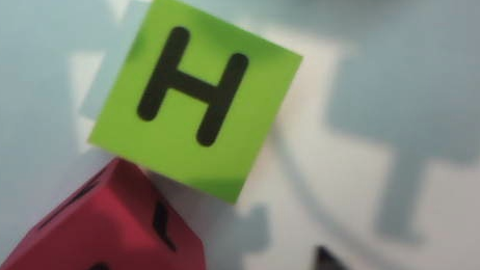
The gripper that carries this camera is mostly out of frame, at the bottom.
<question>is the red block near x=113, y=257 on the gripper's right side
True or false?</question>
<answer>false</answer>
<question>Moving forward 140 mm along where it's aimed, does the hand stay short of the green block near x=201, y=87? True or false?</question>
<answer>false</answer>
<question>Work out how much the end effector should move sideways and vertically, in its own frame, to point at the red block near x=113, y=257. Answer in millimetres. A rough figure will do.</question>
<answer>left: 15 mm, down: 40 mm</answer>
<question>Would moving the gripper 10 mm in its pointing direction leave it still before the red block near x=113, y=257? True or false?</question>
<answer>true</answer>
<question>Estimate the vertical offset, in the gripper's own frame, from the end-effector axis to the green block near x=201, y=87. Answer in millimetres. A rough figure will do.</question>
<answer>up: 6 mm</answer>
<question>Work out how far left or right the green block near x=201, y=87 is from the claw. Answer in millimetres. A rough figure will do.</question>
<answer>right: 11 mm</answer>
